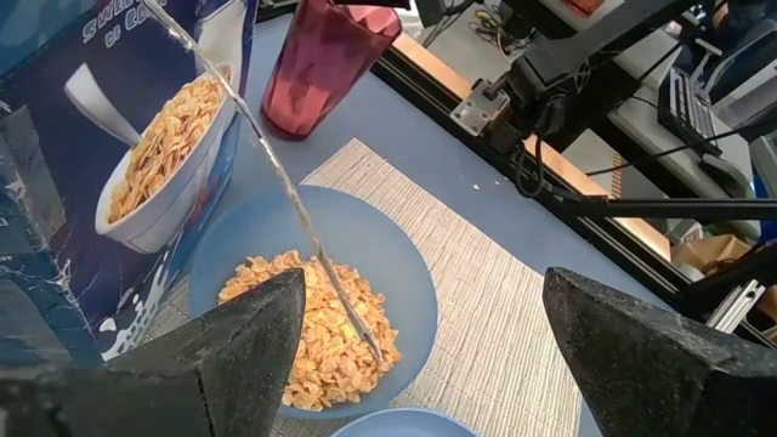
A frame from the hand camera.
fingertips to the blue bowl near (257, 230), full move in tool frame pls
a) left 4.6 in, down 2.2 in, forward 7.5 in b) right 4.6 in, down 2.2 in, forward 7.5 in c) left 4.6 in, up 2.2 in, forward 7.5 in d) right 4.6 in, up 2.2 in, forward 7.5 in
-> a)
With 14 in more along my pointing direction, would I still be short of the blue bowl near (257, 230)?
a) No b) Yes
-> a)
